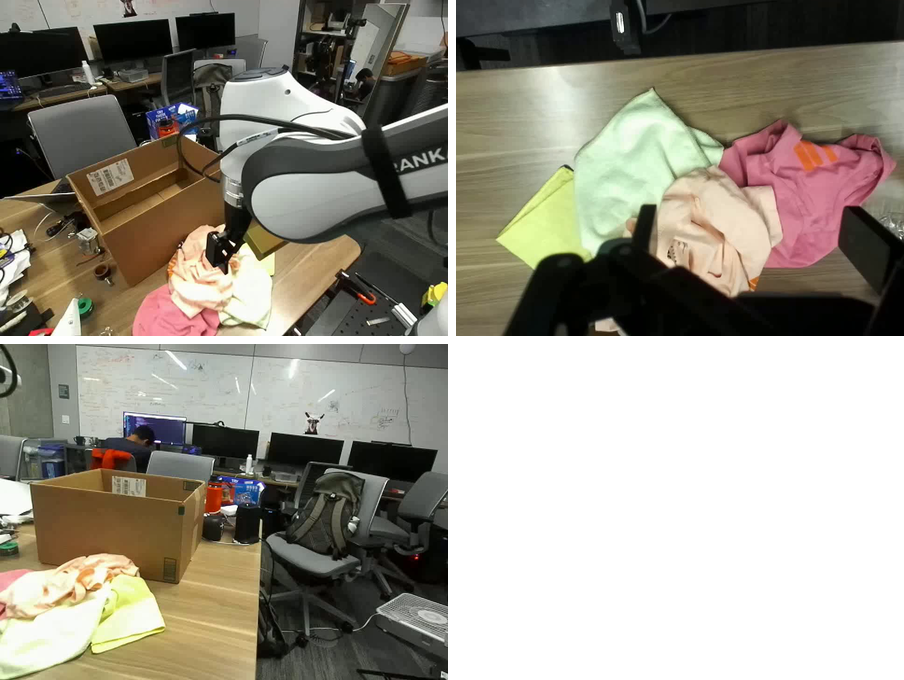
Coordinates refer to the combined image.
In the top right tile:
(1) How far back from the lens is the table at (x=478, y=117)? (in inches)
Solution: 18 in
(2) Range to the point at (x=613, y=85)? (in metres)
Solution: 0.45 m
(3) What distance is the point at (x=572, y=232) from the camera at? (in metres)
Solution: 0.51 m
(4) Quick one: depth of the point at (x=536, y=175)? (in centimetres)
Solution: 49 cm
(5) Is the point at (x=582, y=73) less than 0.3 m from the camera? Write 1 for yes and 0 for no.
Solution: 0
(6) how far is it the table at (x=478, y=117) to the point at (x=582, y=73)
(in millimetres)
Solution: 151 mm
